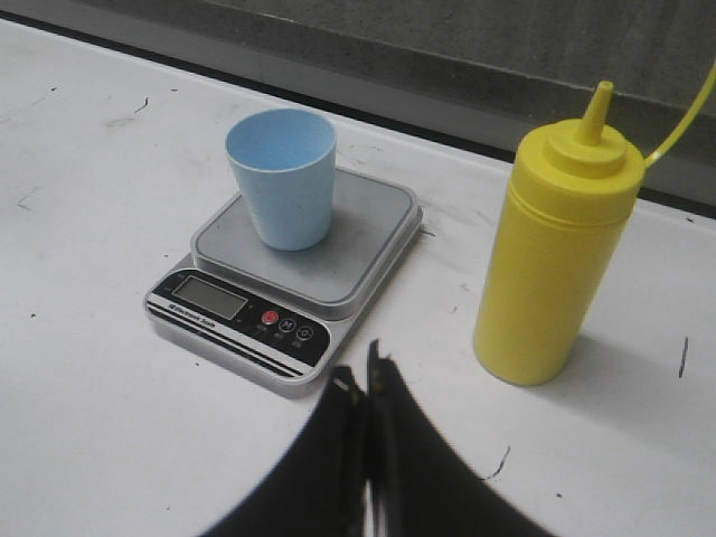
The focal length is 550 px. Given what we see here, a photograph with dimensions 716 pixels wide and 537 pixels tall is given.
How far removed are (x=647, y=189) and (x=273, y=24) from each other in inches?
15.98

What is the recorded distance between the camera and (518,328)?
0.326 m

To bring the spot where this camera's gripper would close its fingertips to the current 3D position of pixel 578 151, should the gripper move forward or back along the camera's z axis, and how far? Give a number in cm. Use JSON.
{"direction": "forward", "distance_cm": 14.3}

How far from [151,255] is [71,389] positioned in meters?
0.130

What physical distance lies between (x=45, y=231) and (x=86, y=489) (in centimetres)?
25.5

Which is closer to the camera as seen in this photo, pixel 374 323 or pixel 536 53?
pixel 374 323

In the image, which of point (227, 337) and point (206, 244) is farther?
point (206, 244)

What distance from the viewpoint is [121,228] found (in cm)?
48.8

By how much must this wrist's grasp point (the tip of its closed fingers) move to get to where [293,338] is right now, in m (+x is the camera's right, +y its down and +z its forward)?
(-0.045, 0.024, 0.258)

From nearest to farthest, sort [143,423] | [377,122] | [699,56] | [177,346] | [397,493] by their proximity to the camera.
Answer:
[397,493] → [143,423] → [177,346] → [699,56] → [377,122]

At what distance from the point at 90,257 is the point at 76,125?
0.223m

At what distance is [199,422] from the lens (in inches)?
13.95

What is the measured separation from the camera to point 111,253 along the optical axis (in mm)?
466

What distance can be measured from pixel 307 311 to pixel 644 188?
33.8cm

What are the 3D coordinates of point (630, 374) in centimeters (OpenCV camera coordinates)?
(18.6, 8.0, 37.5)

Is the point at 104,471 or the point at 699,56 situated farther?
the point at 699,56

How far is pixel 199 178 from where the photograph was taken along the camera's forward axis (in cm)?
54.2

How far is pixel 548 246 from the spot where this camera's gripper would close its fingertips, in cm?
18.6

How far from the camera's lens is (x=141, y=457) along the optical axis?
0.338 m

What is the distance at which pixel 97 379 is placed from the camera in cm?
37.7

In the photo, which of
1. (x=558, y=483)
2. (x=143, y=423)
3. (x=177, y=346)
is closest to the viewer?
(x=558, y=483)

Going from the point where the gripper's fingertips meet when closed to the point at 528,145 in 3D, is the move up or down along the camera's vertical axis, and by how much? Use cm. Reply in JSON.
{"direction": "up", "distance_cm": 8.8}

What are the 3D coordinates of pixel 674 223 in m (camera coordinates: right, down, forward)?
(0.277, -0.028, 0.483)

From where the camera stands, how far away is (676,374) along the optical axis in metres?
0.376

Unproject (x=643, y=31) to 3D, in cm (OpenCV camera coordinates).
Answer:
(27.9, -21.6, 53.6)

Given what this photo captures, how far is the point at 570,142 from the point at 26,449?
359mm

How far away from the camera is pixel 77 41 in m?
0.761
